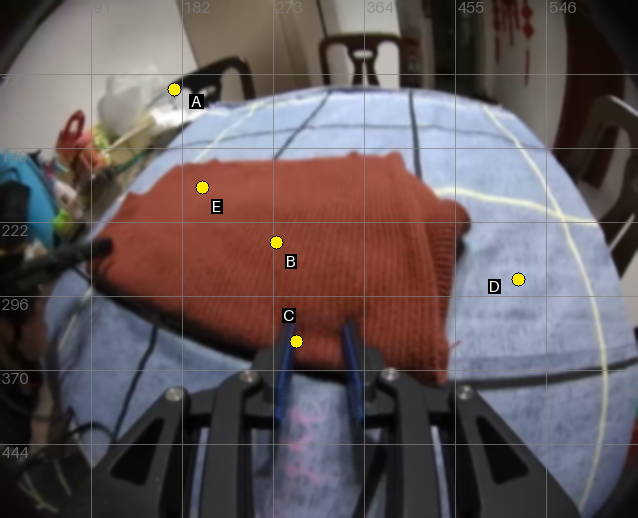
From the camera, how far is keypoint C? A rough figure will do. roughly 12 cm
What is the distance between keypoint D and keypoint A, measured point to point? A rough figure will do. roughly 118 cm
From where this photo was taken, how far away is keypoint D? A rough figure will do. roughly 12 cm
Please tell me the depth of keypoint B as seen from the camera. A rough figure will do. roughly 16 cm
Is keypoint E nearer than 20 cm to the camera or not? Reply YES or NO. NO
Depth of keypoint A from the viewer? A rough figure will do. roughly 68 cm
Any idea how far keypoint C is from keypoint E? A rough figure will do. roughly 21 cm
